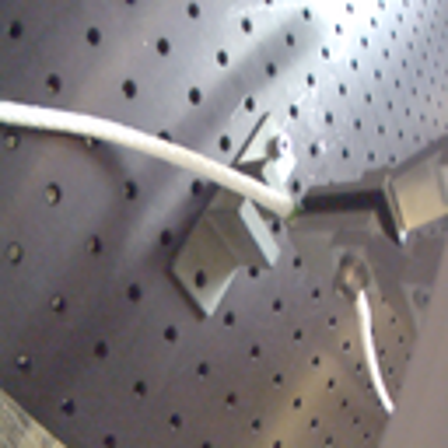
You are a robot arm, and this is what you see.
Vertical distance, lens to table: 0.158 m.
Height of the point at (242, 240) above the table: 0.019 m.
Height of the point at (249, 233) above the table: 0.027 m.
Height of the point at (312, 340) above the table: 0.000 m.
